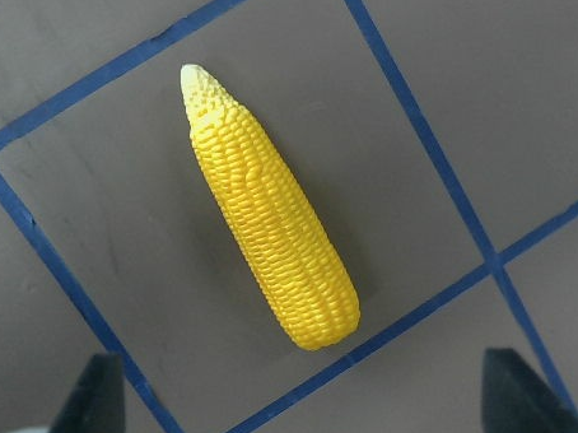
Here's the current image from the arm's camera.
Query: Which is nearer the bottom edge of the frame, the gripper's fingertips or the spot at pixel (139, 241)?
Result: The gripper's fingertips.
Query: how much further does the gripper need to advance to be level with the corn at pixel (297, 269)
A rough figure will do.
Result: ~7 inches.
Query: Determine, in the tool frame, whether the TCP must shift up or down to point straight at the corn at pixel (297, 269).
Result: Down.
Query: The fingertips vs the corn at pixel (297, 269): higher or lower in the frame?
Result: Lower.
